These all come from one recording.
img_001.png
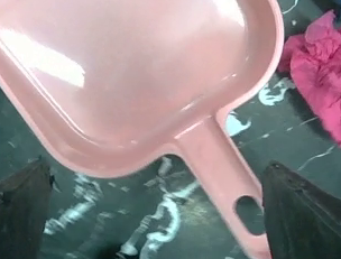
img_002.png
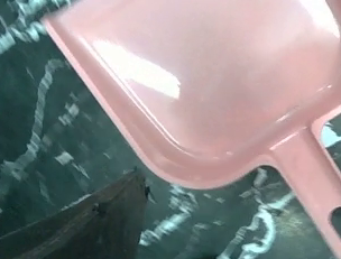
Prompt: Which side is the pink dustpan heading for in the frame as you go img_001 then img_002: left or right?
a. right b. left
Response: a.

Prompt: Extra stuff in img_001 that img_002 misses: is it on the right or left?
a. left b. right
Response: b.

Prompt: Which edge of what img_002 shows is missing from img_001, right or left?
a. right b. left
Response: b.

